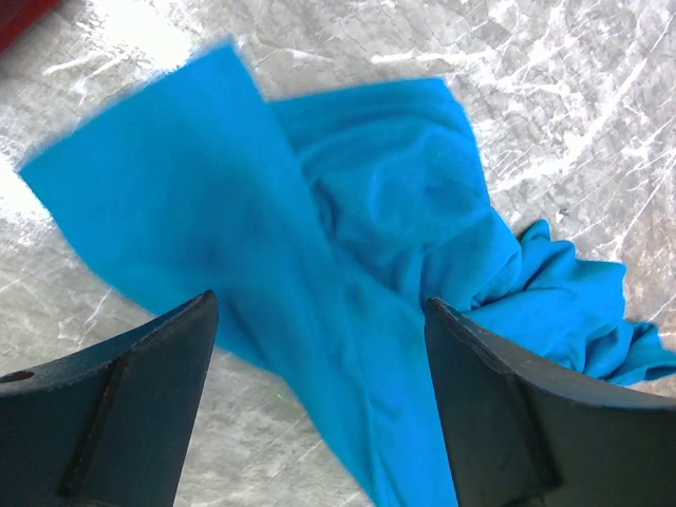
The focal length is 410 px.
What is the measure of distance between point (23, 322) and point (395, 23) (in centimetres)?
23.7

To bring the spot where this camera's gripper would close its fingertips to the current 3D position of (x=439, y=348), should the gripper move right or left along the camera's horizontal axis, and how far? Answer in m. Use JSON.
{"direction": "right", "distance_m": 0.038}

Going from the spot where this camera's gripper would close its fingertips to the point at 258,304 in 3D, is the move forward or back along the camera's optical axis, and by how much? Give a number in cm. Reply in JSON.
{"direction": "forward", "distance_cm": 8.2}

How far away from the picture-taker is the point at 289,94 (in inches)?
8.16

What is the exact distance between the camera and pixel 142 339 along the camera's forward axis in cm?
9.8

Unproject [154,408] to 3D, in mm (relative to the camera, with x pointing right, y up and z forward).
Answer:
(-44, -37, 99)

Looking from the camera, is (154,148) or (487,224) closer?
(154,148)

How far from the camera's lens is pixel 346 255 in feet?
0.80

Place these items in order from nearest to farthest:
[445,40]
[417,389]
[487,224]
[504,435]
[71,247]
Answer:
[504,435]
[71,247]
[445,40]
[487,224]
[417,389]

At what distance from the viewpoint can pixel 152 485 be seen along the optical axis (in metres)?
0.10

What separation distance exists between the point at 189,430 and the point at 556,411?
104mm

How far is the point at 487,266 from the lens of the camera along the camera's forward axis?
0.881 feet

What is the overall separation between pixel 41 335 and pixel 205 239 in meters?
0.09

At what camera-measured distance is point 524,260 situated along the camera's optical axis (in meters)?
0.30

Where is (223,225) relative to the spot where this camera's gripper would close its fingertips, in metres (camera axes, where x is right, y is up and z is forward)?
(-0.051, 0.033, 0.060)

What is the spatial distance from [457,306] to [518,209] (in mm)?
86

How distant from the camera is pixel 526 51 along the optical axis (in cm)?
25.6

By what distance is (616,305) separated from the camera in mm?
355

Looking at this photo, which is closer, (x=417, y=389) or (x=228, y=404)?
(x=228, y=404)

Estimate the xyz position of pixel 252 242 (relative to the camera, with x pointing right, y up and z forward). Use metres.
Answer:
(-0.044, 0.007, 0.218)

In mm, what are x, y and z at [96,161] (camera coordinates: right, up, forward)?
(-106, 42, 181)

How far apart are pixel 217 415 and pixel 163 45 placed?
20.2 cm

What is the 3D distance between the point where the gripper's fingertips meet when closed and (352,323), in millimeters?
115

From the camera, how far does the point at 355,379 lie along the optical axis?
274mm

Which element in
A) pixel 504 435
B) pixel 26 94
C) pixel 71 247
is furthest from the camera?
pixel 71 247

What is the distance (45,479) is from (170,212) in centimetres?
14.8
